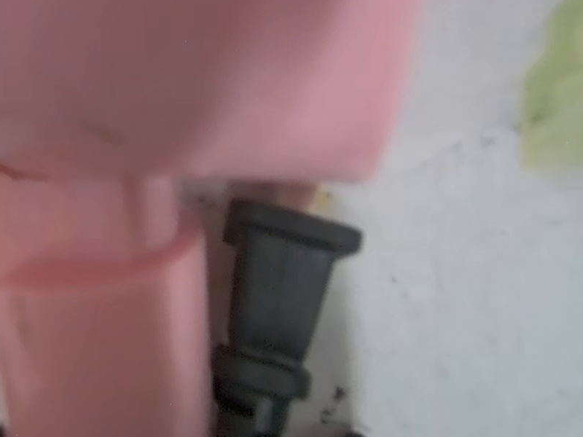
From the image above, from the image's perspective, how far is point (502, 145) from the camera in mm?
93

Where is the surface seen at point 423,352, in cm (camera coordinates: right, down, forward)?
(2.3, 2.3, 10.3)

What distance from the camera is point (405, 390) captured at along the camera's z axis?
0.345ft

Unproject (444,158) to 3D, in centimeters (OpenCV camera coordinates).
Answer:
(2.4, -1.0, 9.4)

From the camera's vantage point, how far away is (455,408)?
106 millimetres

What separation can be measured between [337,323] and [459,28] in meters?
0.054

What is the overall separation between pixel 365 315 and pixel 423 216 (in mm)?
21

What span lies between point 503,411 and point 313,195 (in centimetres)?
5.0

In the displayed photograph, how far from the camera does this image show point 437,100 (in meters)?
0.092

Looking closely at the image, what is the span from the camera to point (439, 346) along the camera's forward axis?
0.103 meters

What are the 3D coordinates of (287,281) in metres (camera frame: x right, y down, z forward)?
(-0.002, 0.010, 0.087)

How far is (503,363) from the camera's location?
4.05 inches

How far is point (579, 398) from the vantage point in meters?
0.104

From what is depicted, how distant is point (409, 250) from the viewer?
0.098m

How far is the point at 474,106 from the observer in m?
0.092
